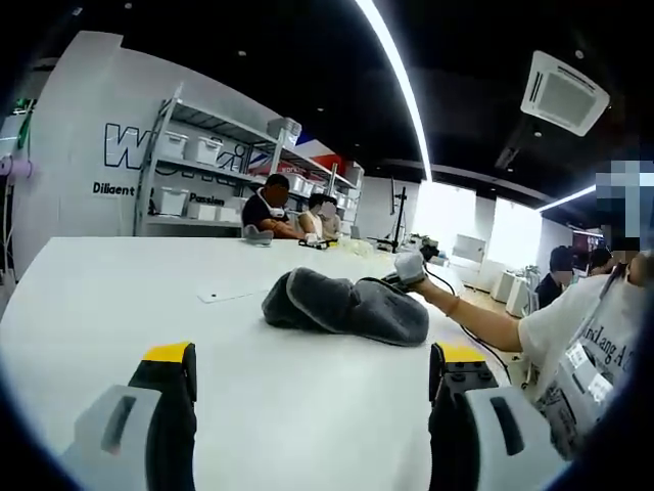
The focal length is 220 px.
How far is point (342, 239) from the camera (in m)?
1.519
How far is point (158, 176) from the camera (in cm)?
183.2
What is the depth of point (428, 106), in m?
2.414
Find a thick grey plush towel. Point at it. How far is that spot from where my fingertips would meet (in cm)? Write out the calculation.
Where the fingertips would meet: pixel (316, 331), depth ≈ 12.4 cm
Thick grey plush towel: pixel (308, 301), depth ≈ 34.0 cm
Forward = object depth - fingertip depth = 34.0 - 12.4 = 21.6 cm
Right of the fingertips ≈ -1.7 cm
Down from the fingertips ≈ 3.5 cm
Distance = √(forward² + right² + down²) = √(21.6² + (-1.7)² + 3.5²) = 21.9 cm
